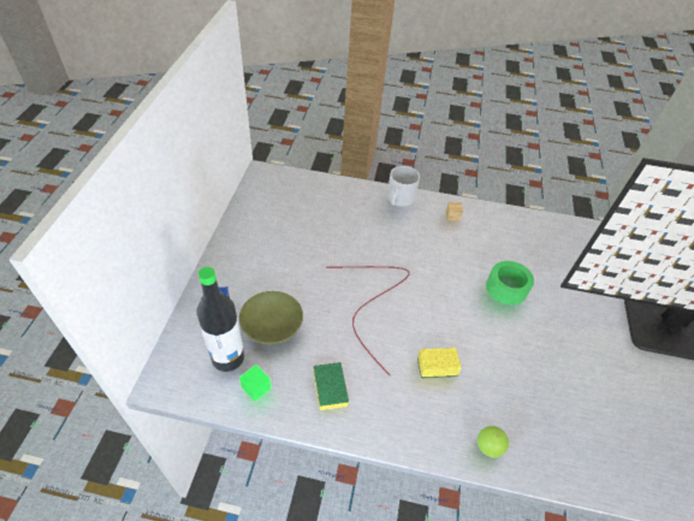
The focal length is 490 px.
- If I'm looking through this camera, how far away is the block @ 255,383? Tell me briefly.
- Relative to the camera, the block @ 255,383 sits at a depth of 102.2 cm.
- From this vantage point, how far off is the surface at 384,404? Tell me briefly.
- Measured from the camera, the surface at 384,404 is 105.9 cm away.
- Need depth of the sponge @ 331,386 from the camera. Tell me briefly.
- The distance between the lens and the sponge @ 331,386 is 105.2 cm.
